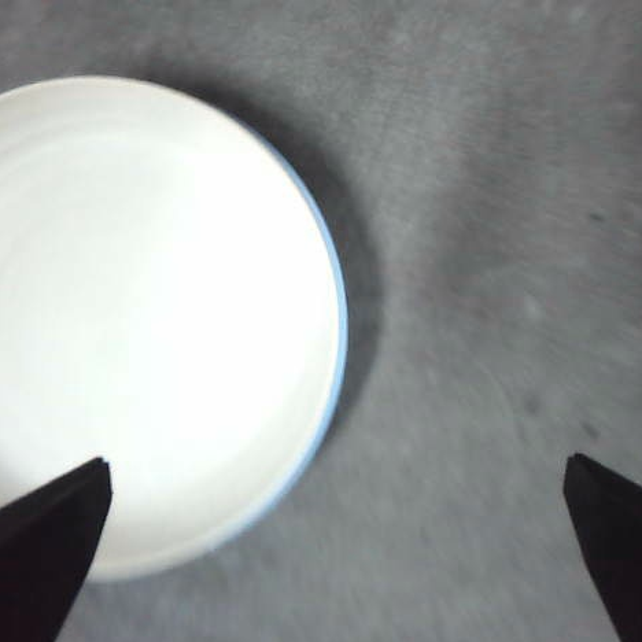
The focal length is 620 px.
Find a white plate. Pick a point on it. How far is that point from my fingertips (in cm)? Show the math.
Where the fingertips would meet: at (342, 475), depth ≈ 12.3 cm
White plate: at (107, 314), depth ≈ 27.0 cm
Forward = object depth - fingertip depth = 27.0 - 12.3 = 14.7 cm
Right of the fingertips ≈ -10.1 cm
Down from the fingertips ≈ -3.5 cm
Distance = √(forward² + right² + down²) = √(14.7² + (-10.1)² + (-3.5)²) = 18.2 cm
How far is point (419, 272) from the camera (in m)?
0.259
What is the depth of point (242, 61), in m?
0.271
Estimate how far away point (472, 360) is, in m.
0.256
